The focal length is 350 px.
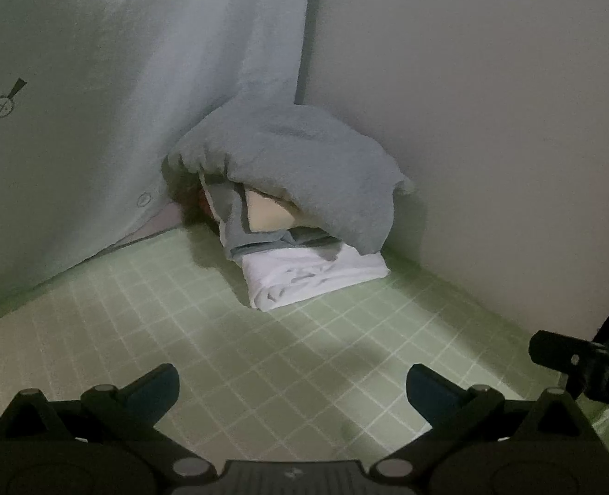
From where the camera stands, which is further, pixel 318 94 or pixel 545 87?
pixel 318 94

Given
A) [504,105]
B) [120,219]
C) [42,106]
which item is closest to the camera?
[42,106]

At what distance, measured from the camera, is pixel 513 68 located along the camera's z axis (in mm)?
379

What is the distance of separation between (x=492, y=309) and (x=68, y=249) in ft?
2.403

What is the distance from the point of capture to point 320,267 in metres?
0.490

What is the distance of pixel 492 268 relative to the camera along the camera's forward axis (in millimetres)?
499

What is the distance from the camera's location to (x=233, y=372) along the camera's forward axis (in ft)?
1.176

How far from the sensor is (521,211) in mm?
437

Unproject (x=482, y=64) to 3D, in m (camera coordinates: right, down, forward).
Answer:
(0.267, -0.282, 0.413)

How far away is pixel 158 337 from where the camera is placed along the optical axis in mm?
386

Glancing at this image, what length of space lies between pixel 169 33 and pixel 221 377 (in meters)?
0.493

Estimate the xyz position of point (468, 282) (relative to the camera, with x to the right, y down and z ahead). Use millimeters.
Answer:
(282, 54, 539)

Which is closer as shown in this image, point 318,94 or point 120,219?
point 120,219

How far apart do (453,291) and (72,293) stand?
0.618m

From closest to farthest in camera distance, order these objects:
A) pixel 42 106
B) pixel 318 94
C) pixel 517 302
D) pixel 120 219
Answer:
pixel 42 106 → pixel 517 302 → pixel 120 219 → pixel 318 94

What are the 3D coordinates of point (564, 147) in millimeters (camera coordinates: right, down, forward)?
(359, -149, 361)

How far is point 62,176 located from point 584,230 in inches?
30.10

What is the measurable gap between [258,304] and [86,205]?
1.092 feet

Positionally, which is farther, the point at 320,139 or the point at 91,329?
the point at 320,139

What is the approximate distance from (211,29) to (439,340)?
0.602 metres

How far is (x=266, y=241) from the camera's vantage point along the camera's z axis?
0.484 m

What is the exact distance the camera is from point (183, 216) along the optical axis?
2.125ft

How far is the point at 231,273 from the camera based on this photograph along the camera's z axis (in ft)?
1.697
